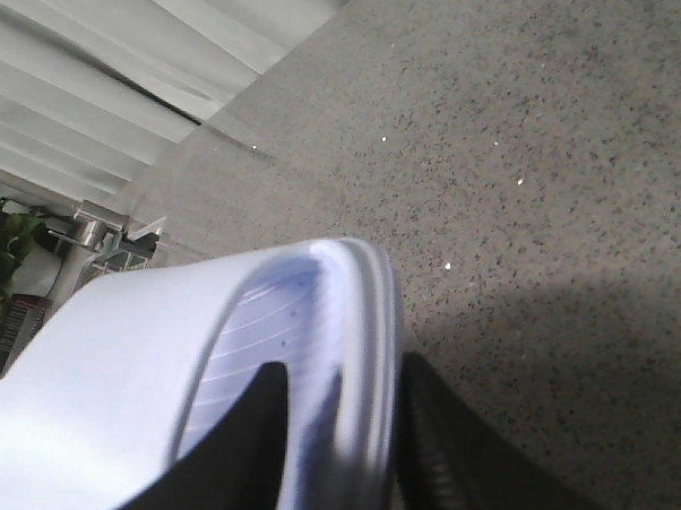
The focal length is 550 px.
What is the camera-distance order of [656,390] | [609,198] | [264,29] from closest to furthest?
1. [656,390]
2. [609,198]
3. [264,29]

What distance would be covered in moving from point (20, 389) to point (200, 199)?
0.68 metres

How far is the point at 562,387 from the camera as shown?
0.24m

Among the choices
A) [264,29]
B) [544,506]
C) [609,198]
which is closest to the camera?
[544,506]

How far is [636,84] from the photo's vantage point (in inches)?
10.74

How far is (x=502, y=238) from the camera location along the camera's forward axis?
11.89 inches

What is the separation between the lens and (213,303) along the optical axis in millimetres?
136

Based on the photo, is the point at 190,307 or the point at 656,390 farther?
the point at 656,390

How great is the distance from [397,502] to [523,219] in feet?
0.53

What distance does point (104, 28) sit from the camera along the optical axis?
0.76m

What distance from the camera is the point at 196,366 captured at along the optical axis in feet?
0.41

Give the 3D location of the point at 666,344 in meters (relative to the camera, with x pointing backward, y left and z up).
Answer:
(-0.213, -0.124, -0.034)

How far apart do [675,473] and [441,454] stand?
6.34 inches

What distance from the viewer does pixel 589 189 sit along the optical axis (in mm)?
270

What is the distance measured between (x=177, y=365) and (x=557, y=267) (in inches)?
7.87

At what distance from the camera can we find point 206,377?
0.16 m

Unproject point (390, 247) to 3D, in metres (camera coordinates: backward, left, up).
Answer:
(-0.384, -0.035, 0.006)

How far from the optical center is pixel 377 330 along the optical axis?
106 millimetres

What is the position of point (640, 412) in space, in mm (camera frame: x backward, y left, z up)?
(-211, -113, -59)

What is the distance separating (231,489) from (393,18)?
0.53 metres

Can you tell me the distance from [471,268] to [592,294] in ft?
0.25

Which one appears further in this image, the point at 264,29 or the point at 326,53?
the point at 264,29
